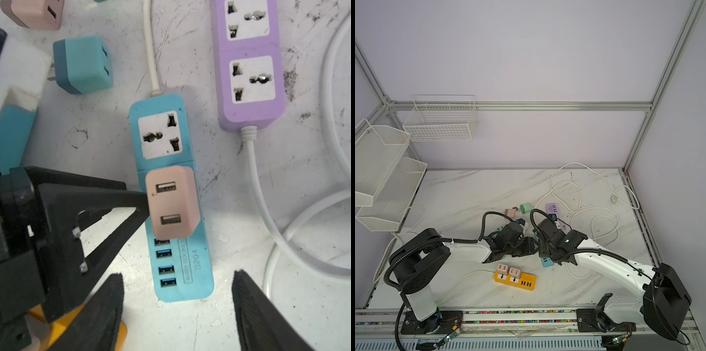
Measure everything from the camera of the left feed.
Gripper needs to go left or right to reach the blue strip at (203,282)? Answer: Right.
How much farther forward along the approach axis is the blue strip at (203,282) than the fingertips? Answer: 4.1 centimetres.
